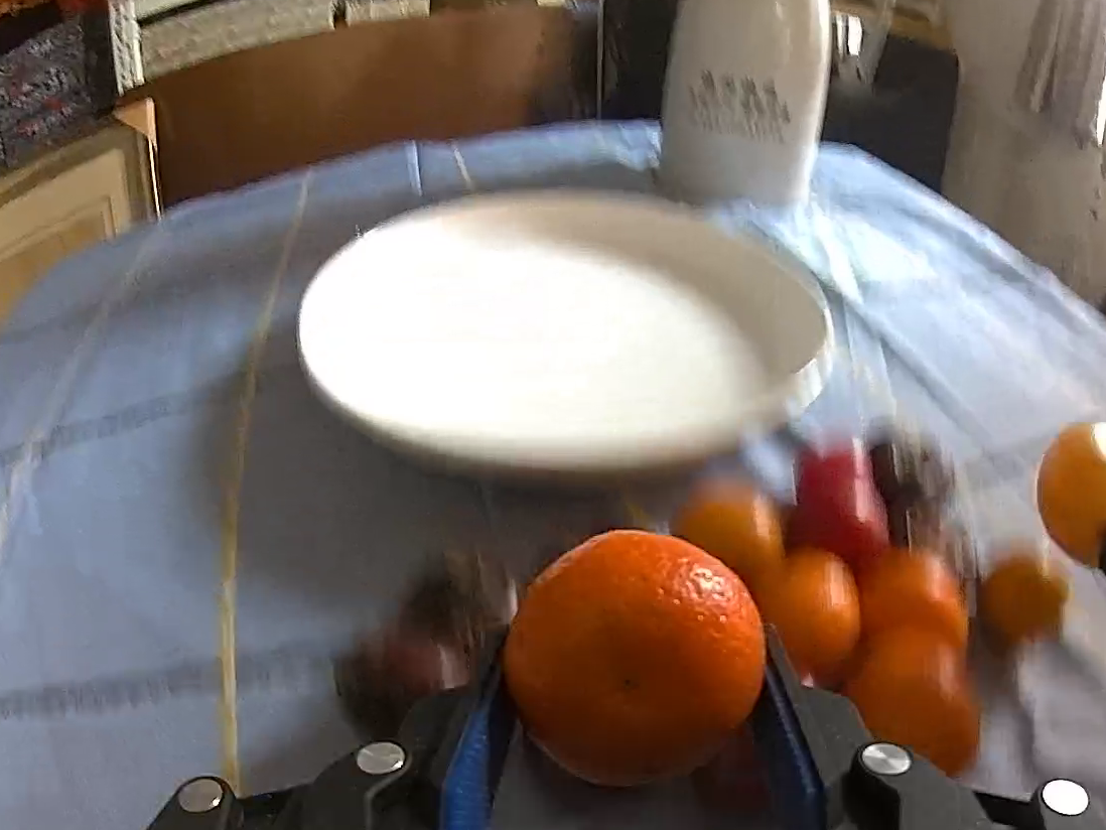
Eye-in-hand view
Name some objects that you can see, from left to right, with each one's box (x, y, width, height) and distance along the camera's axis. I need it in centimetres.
white plate: [298, 191, 532, 286]; 30.1 cm
dark purple fruit: [336, 627, 134, 113]; 13.8 cm
dark purple fruit: [398, 552, 119, 113]; 16.7 cm
red fruit: [788, 440, 101, 131]; 19.3 cm
dark purple fruit: [869, 432, 85, 81]; 23.1 cm

